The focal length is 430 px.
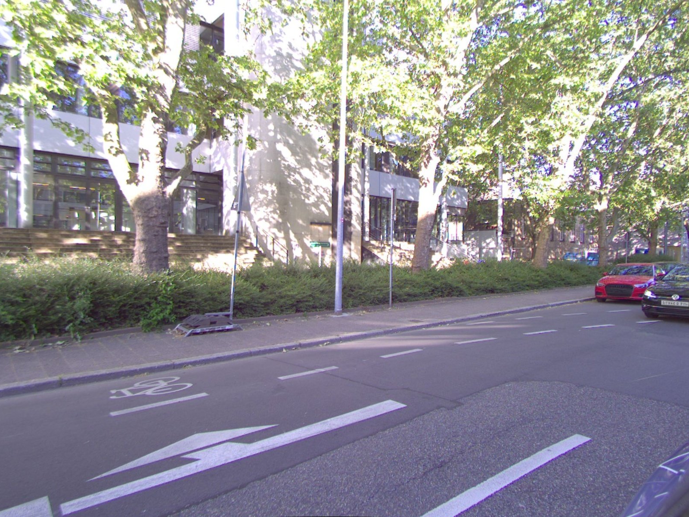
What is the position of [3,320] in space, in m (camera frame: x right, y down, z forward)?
(-5.14, 0.90, 6.27)

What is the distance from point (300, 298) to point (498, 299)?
7.65 m

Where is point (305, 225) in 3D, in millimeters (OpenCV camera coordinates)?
(-1834, -1486, 19985)

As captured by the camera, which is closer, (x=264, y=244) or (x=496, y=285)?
(x=496, y=285)

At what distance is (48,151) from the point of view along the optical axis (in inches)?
683

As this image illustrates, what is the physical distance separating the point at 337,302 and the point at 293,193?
32.8 ft

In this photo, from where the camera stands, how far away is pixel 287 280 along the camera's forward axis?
11053 millimetres

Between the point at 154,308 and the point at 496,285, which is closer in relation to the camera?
the point at 154,308

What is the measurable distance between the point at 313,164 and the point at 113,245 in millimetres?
9564

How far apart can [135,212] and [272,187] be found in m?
10.9

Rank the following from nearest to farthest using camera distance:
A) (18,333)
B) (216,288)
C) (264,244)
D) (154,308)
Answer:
(18,333) → (154,308) → (216,288) → (264,244)

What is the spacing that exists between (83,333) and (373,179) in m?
24.6

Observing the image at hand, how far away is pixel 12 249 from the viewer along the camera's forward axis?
12.2 metres

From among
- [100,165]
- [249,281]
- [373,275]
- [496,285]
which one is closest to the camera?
[249,281]

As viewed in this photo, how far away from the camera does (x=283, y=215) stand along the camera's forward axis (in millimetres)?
19213

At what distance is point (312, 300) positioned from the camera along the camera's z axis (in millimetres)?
10392

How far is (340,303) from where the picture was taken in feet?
34.6

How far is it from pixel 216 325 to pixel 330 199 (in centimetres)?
1381

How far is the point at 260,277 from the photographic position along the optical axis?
10515 mm

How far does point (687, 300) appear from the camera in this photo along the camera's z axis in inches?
415

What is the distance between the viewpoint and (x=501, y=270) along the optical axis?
18.0 meters

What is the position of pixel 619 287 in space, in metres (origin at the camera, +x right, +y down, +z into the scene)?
(9.58, 0.95, 15.28)
